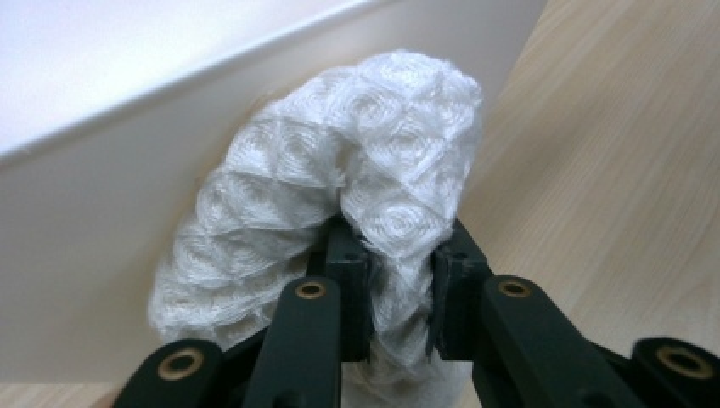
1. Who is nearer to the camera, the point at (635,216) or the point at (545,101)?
The point at (635,216)
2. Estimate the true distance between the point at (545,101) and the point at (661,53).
About 4.4 inches
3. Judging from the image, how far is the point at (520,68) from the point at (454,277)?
About 9.9 inches
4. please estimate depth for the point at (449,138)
About 3.3 inches
